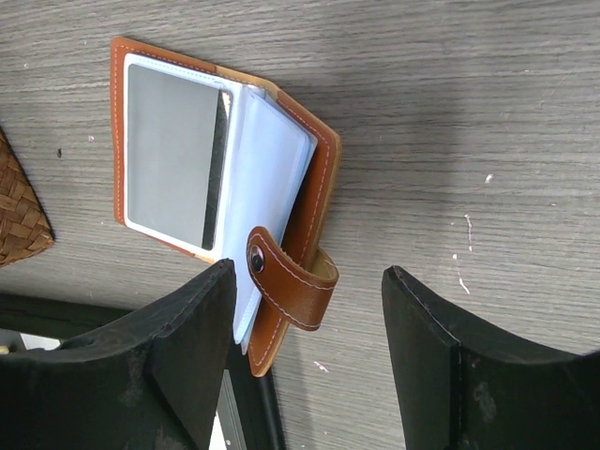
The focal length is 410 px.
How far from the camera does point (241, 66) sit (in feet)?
0.605

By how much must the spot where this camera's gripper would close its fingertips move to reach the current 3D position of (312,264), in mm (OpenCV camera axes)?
(2, -2, 7)

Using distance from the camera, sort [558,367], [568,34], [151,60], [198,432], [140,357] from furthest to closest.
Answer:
[151,60] → [568,34] → [198,432] → [140,357] → [558,367]

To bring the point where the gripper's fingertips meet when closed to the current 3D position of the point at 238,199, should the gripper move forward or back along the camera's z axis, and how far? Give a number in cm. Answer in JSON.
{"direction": "forward", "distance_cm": 4.3}

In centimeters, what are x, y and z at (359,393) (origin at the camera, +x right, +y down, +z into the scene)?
(3.4, 9.5, 22.7)

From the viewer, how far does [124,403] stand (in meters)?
0.063

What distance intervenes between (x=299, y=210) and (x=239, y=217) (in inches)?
1.76

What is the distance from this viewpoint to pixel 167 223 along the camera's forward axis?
0.735ft

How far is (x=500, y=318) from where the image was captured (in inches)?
7.13

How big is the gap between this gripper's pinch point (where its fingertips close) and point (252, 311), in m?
0.029

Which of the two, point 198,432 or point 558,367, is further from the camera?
point 198,432

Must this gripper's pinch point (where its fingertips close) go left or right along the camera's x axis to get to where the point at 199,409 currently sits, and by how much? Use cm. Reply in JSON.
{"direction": "left", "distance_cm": 2.9}

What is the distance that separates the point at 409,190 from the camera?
17.6 centimetres

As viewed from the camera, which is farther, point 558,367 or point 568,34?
point 568,34

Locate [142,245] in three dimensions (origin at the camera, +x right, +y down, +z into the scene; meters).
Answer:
(-0.095, 0.012, 0.249)

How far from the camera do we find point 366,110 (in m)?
0.171

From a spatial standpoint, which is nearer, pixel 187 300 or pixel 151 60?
pixel 187 300

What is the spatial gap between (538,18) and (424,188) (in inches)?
2.89

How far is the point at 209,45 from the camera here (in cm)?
18.6

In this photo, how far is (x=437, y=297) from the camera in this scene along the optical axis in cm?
10.6

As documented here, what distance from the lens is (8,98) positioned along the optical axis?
0.246m

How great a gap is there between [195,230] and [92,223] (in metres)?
0.084

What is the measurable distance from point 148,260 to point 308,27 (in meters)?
0.164

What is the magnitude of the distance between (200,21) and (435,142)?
0.118 metres

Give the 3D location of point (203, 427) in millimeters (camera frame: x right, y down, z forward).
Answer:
(-25, 54, 108)

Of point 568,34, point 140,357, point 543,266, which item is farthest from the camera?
point 543,266

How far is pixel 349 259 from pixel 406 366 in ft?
0.310
